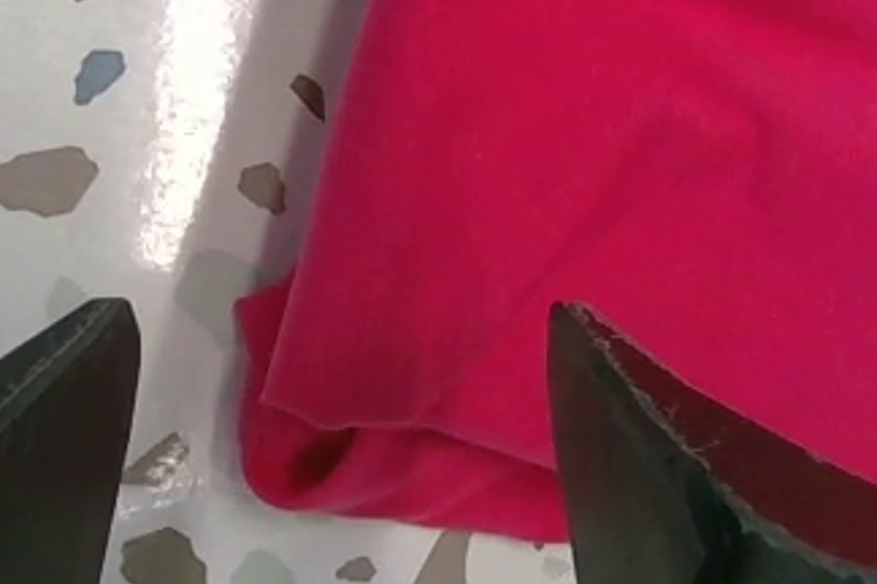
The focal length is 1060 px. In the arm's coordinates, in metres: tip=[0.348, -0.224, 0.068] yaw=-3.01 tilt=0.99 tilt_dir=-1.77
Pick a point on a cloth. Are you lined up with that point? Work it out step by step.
Cloth: at (732, 47)
Spot straight below the gripper: (268, 308)
Error right in the image ≈ 0.103 m
Error up in the image ≈ 0.051 m
Image right, in the arm's axes = (cos(yaw), sin(yaw)) = (cos(-3.01), sin(-3.01)) = (-0.991, -0.131)
Image up, in the arm's axes = (-sin(yaw), cos(yaw)) = (0.131, -0.991)
Move = error right · image right + error up · image up = 0.103 · (-0.991, -0.131) + 0.051 · (0.131, -0.991) = (-0.095, -0.064) m
Target = tip + move = (0.348, -0.224) + (-0.095, -0.064) = (0.253, -0.288) m
Length of the move = √((-0.095)² + (-0.064)²) = 0.115 m
Lined up (within 0.02 m)? 0.115 ≥ 0.02, so no
